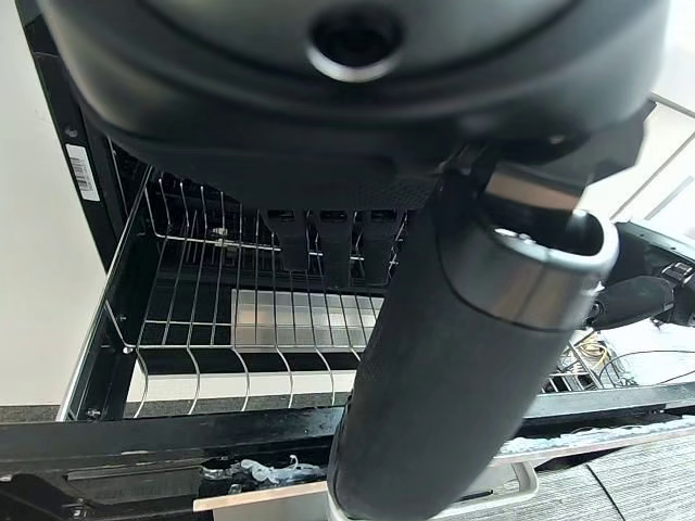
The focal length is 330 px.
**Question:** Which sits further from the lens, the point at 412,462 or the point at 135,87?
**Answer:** The point at 412,462.

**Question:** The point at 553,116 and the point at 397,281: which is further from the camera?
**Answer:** The point at 397,281.

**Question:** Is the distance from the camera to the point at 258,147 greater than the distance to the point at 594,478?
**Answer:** No.

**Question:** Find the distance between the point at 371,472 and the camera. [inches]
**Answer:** 4 in.

